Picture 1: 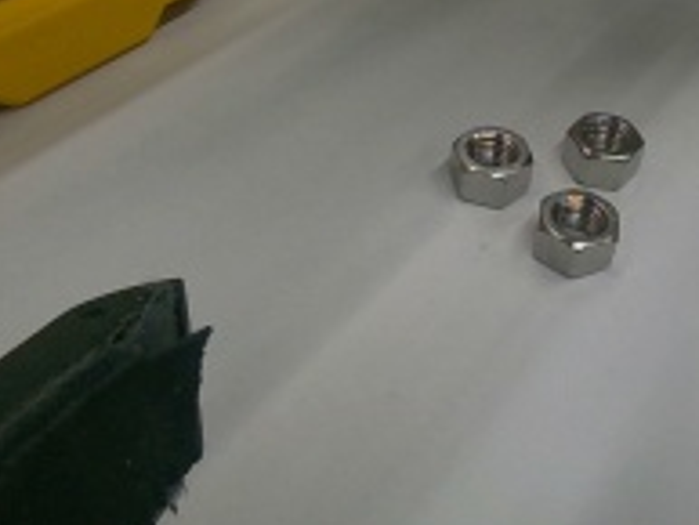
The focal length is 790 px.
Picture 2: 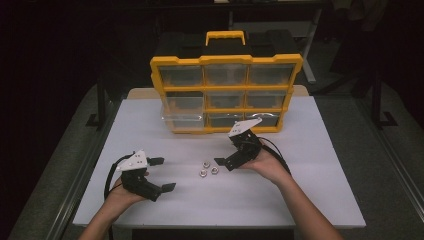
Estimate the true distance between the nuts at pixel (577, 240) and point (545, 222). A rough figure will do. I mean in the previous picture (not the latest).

1 cm

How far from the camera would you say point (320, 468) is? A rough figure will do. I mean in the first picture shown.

17 cm

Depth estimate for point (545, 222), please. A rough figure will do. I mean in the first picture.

19 cm

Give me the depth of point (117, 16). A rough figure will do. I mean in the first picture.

26 cm

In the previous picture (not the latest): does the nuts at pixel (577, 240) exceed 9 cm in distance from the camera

Yep

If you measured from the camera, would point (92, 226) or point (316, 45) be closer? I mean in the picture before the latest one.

Point (92, 226)

